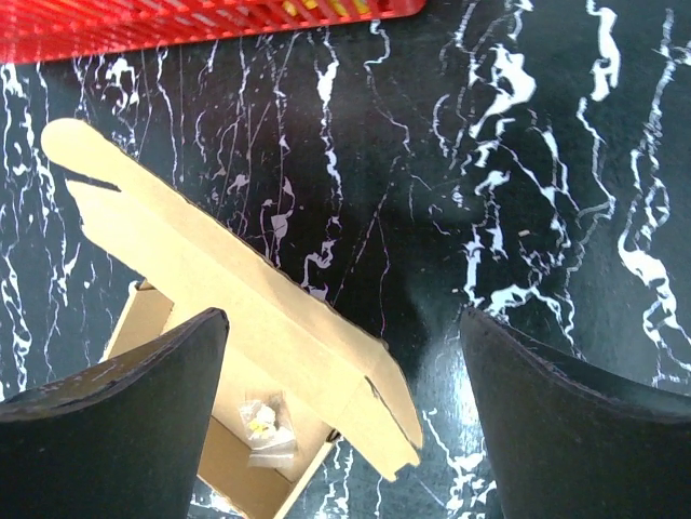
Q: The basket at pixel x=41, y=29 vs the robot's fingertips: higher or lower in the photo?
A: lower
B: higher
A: B
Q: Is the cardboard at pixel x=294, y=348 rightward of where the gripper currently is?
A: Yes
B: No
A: B
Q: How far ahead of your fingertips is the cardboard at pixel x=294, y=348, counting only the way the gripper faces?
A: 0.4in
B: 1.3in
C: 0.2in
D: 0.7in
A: B
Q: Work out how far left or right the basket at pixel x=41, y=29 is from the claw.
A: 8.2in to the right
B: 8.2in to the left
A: B
